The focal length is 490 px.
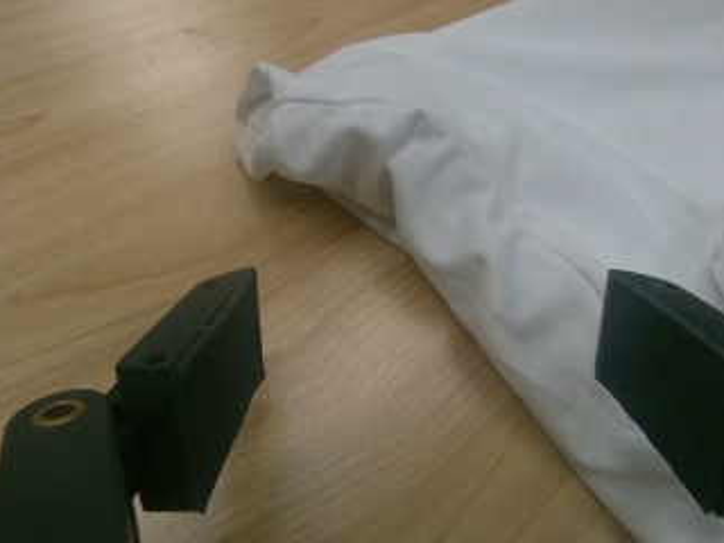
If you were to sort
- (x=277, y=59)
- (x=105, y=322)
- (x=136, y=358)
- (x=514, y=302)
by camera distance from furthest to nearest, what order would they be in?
(x=277, y=59)
(x=105, y=322)
(x=514, y=302)
(x=136, y=358)

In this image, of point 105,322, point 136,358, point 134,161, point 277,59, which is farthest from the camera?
point 277,59

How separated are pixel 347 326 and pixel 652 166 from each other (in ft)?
0.38

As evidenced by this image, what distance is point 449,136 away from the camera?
10.2 cm

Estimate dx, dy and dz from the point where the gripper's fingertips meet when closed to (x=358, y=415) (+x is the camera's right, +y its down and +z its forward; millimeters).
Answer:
(-16, 26, 0)

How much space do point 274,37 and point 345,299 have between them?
10.7 cm

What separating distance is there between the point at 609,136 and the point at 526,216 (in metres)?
0.07

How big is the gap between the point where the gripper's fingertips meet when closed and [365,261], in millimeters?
27

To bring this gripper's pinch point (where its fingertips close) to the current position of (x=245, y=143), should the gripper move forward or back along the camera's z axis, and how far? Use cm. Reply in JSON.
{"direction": "forward", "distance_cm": 2.6}

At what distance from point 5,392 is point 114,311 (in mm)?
27

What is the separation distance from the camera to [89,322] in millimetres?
121

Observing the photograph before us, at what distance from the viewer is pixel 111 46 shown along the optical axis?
0.17m

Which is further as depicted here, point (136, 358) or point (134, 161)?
point (134, 161)

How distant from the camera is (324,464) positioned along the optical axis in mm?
108

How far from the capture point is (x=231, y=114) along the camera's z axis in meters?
0.16

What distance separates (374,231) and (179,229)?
2.08 inches

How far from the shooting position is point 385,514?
103mm

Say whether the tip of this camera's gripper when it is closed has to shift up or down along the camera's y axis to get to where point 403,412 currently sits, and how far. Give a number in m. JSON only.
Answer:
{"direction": "down", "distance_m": 0.025}

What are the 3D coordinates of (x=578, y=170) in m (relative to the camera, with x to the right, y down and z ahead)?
(0.061, -0.028, 0.135)

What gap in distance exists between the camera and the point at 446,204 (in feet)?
0.33

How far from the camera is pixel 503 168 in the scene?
12.2 cm

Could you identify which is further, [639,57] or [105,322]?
[639,57]

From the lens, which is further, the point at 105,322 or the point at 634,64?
the point at 634,64

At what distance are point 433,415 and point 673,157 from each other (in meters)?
0.12

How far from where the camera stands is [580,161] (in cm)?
13.9

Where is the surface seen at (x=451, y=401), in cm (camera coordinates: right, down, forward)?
(2.1, 3.1, 11.6)

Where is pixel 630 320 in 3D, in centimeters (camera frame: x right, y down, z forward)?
(4.6, 0.8, 8.1)
